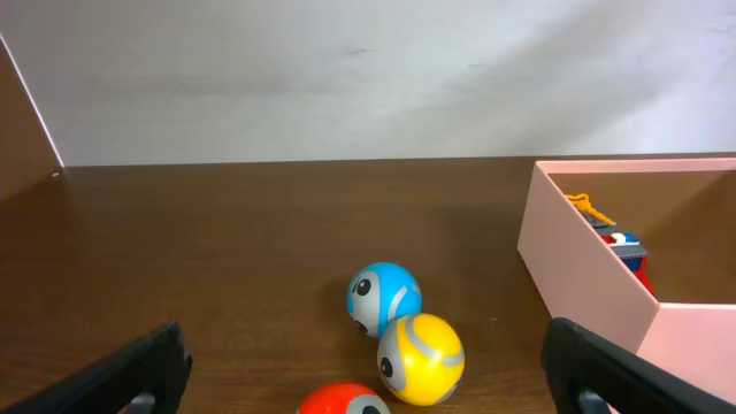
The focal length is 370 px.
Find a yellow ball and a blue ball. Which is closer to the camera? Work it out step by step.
Yellow ball: pixel (420, 346), depth ≈ 23.3 cm
Blue ball: pixel (384, 293), depth ≈ 27.7 cm
Depths: 23.3 < 27.7
Answer: yellow ball
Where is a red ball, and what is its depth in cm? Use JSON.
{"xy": [343, 397], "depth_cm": 20.4}
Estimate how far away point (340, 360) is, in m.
0.289
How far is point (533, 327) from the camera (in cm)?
31.1
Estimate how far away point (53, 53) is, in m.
0.557
